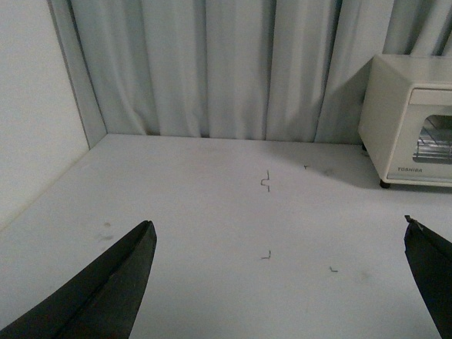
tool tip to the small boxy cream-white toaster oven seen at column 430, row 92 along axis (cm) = 34.5
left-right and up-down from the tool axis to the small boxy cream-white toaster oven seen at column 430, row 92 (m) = right by 0.254, down by 0.067
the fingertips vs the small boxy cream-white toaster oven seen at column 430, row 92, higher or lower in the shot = lower
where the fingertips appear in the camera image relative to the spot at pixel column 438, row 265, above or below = above
